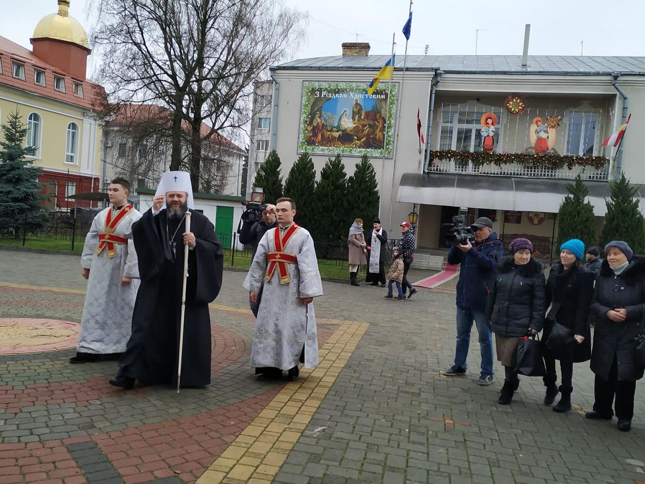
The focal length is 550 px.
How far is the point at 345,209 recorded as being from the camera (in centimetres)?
2320

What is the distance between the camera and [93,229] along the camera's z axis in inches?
249

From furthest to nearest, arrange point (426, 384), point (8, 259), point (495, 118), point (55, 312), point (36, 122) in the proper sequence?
1. point (36, 122)
2. point (495, 118)
3. point (8, 259)
4. point (55, 312)
5. point (426, 384)

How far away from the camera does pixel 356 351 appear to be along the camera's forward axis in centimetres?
758

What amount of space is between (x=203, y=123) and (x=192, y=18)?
5.26 m

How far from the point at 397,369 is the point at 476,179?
19019 mm

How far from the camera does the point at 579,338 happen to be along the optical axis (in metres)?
5.43

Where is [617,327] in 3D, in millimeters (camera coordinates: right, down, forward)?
(2753, 799, 5237)

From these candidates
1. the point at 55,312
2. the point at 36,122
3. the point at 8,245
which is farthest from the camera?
the point at 36,122

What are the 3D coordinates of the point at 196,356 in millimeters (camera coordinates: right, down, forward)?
(-1223, 1105, 5346)

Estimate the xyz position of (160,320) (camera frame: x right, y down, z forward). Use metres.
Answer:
(-1.57, 0.76, 5.32)

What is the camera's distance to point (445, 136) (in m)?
26.1

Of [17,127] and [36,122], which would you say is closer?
[17,127]

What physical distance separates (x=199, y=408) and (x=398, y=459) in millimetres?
1820

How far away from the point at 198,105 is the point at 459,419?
2360 cm

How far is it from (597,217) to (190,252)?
74.6 ft

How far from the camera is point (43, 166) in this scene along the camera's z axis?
132 ft

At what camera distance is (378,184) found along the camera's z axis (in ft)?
80.8

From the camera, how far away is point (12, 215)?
20641mm

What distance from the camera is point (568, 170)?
79.6 feet

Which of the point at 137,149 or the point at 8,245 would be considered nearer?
the point at 8,245

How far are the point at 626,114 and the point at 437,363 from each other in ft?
67.2

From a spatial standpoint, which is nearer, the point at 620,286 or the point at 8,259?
the point at 620,286
